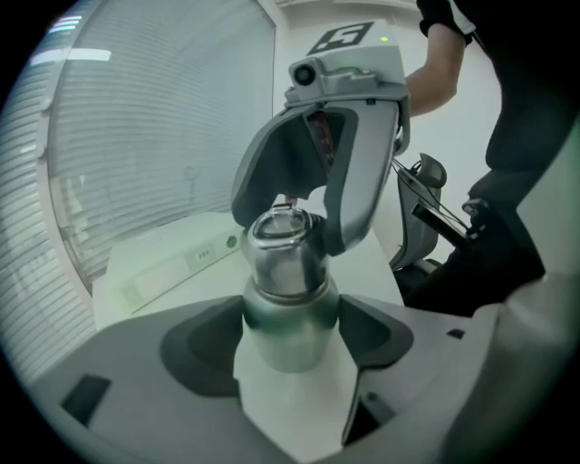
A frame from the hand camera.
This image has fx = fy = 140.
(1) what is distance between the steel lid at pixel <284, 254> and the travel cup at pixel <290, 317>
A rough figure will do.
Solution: 4cm
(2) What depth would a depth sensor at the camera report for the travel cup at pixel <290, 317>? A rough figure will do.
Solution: 7cm
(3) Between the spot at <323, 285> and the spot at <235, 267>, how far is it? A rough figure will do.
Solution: 22cm
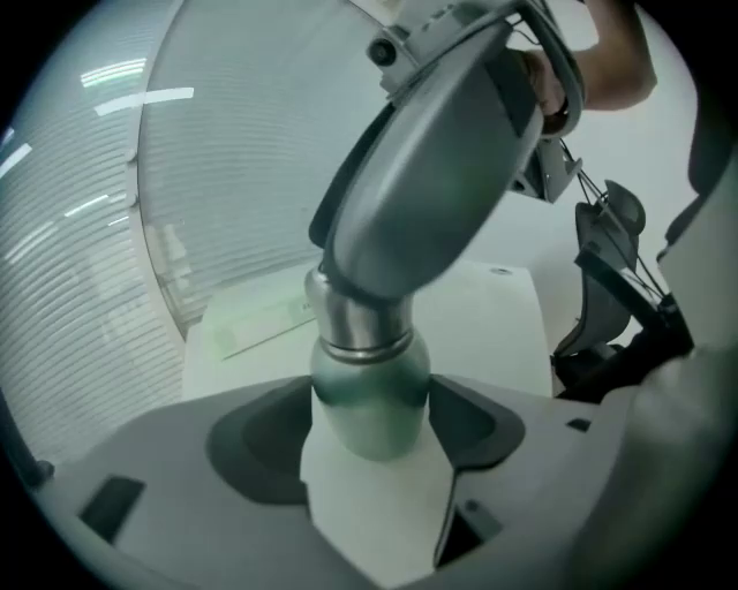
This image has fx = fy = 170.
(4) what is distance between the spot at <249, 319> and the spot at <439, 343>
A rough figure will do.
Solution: 27cm
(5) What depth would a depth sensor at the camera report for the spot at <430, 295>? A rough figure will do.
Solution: 35cm
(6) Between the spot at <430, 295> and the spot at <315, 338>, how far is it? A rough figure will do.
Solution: 24cm
